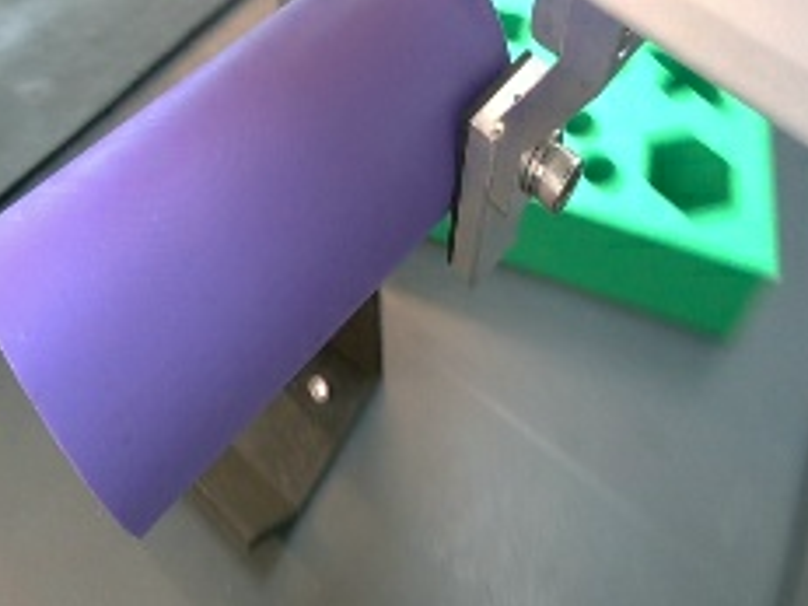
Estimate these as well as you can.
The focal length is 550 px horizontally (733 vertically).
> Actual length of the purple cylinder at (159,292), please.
10.5 cm
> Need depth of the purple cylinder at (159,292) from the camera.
9.0 cm
